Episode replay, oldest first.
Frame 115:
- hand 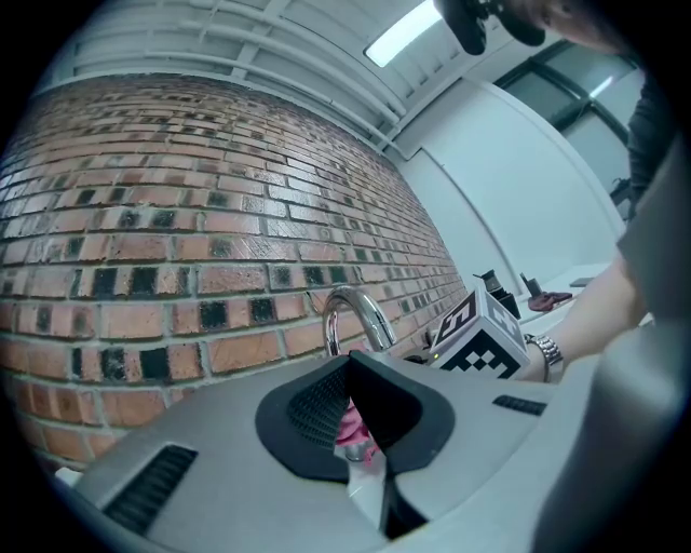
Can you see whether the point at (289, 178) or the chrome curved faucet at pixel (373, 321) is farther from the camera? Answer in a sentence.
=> Of the point at (289, 178) and the chrome curved faucet at pixel (373, 321), the one farther from the camera is the point at (289, 178).
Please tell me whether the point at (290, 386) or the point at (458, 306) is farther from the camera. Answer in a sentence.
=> Of the point at (290, 386) and the point at (458, 306), the more distant from the viewpoint is the point at (458, 306).
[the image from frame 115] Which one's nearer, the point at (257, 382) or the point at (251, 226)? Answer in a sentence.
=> Comparing the point at (257, 382) and the point at (251, 226), the smaller distance from the camera belongs to the point at (257, 382).
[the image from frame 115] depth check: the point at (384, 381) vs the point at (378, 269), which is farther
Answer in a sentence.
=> From the camera's viewpoint, the farther of the point at (384, 381) and the point at (378, 269) is the point at (378, 269).
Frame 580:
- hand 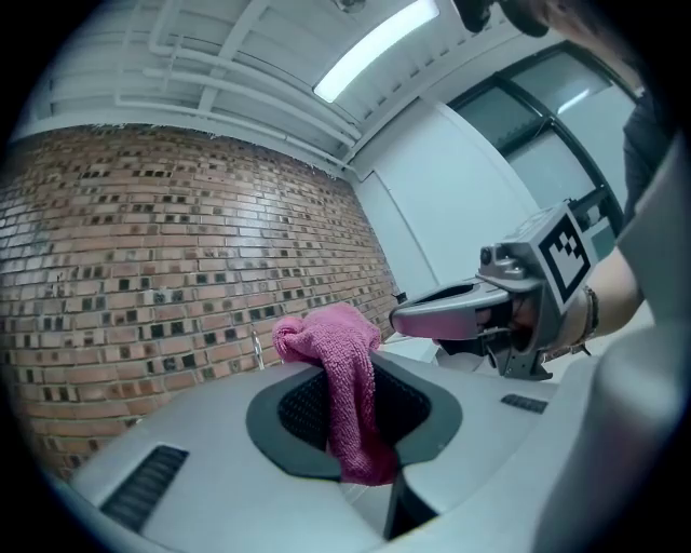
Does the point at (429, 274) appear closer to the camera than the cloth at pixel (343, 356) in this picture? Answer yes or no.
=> no
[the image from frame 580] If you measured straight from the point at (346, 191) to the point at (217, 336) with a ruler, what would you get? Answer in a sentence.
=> Going straight from the point at (346, 191) to the point at (217, 336) covers 191.6 centimeters.
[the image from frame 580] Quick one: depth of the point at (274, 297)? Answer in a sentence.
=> The point at (274, 297) appears at a camera distance of 73.1 centimeters.
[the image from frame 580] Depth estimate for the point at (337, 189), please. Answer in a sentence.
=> The picture puts the point at (337, 189) at a depth of 173.9 centimeters.
